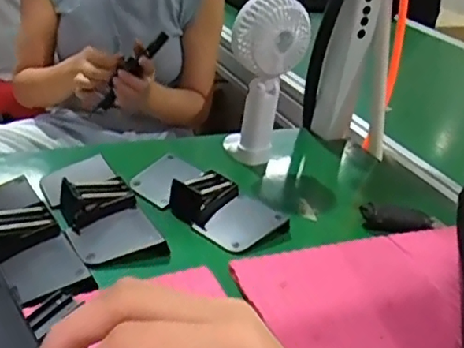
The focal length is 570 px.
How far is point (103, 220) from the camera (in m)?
0.519
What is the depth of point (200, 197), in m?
0.564
